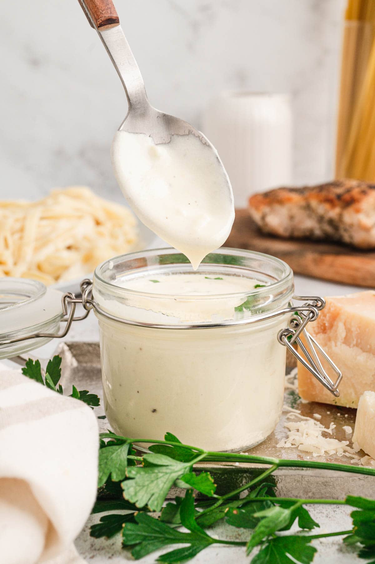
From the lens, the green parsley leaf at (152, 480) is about 0.376 meters away.
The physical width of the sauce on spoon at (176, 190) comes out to 0.050 meters.
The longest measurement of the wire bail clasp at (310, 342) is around 0.050 meters.
